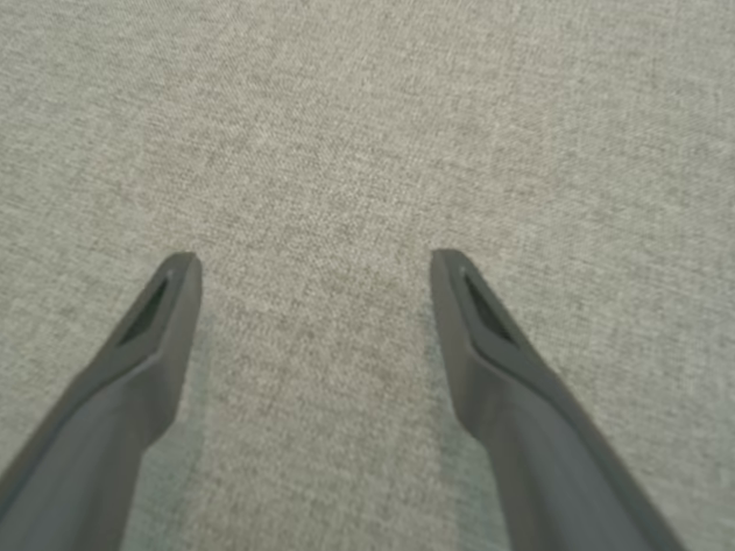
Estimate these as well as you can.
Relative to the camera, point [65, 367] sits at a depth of 11.0 centimetres.
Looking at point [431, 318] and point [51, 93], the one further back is point [51, 93].
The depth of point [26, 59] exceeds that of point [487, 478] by 4.2 centimetres.
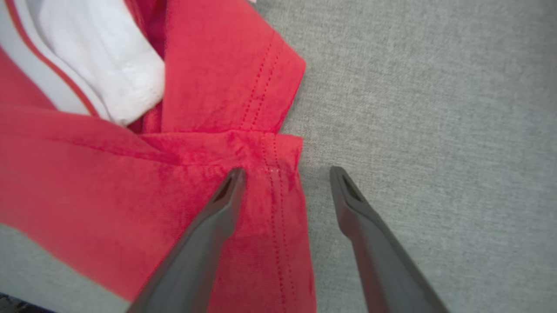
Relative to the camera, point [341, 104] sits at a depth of 10.6 centimetres.
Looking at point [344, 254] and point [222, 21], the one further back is point [344, 254].
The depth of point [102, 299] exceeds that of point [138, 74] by 3.5 centimetres.
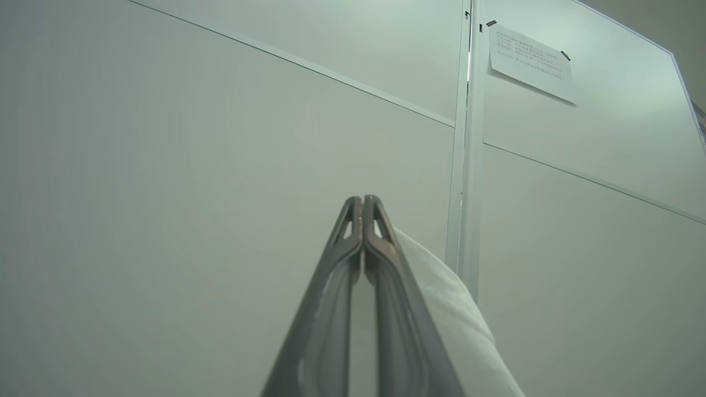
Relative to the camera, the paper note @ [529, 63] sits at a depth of 67.5 centimetres.
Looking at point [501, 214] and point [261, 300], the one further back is point [501, 214].
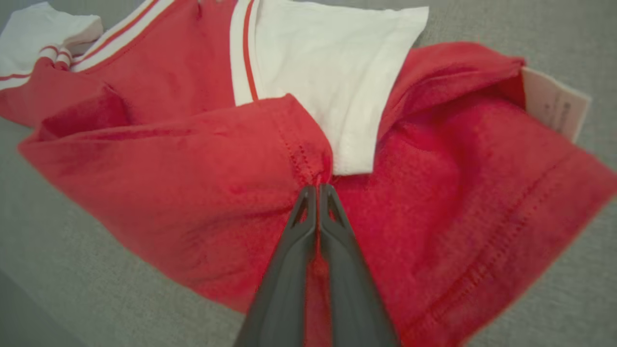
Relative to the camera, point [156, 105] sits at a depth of 16.6 centimetres.
